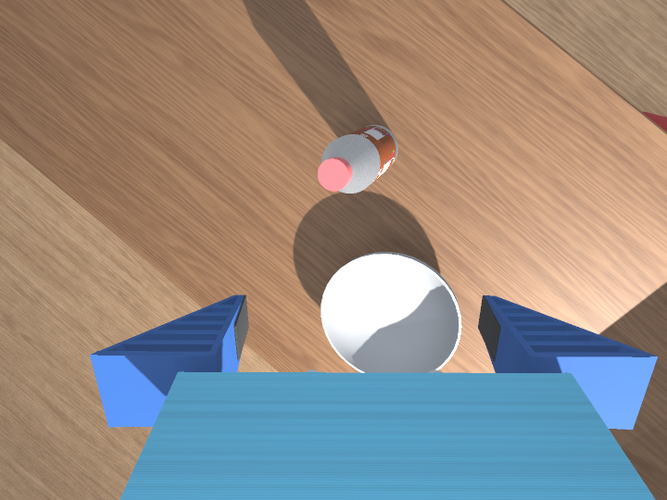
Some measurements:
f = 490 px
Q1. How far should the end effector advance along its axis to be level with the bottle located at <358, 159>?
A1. ~30.4 cm.

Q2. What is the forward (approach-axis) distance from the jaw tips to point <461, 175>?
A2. ~41.3 cm.

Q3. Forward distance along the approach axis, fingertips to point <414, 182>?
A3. ~42.8 cm.

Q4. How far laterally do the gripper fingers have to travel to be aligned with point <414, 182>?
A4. 8.6 cm to the right.

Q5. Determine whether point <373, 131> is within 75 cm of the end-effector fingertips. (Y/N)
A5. Y.

